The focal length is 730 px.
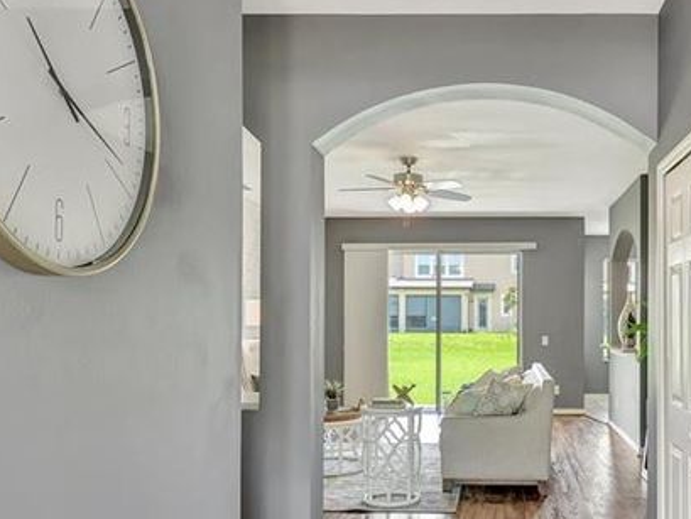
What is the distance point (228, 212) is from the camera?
99.2 inches

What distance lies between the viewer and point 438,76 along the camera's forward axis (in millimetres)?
3414

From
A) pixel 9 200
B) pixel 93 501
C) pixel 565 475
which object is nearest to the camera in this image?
pixel 9 200

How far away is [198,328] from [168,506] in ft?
1.68

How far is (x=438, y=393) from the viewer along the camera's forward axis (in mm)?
9743

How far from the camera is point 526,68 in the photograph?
3.32 meters

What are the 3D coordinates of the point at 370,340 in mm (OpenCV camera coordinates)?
(417, 1105, 9791)

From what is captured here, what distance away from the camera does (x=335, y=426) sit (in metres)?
4.97

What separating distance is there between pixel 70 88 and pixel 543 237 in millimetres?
8515

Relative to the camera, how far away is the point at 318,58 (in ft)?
11.6

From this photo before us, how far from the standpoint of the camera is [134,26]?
1873 millimetres

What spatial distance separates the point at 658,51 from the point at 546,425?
292 cm

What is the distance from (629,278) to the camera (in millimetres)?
8592

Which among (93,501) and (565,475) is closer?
(93,501)

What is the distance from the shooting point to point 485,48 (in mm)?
3378

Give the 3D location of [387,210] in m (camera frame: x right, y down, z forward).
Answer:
(0.59, -0.58, 8.98)

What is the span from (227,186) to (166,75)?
46 centimetres

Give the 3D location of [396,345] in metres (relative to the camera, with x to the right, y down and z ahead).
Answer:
(0.78, 1.22, 10.14)

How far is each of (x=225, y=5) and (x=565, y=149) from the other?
3860mm

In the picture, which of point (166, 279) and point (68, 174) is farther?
point (166, 279)

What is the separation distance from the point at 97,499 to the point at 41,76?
35.2 inches

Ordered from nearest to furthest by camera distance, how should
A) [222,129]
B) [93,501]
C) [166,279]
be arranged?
1. [93,501]
2. [166,279]
3. [222,129]
